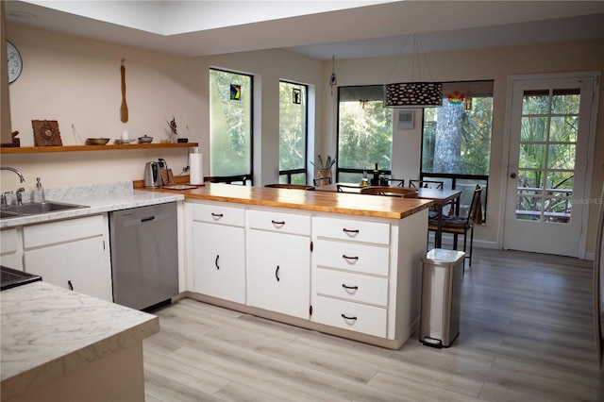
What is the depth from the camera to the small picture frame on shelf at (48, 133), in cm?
342.4
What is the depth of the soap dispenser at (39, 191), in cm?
333.7
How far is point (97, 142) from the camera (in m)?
3.69
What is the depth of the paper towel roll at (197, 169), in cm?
437.1
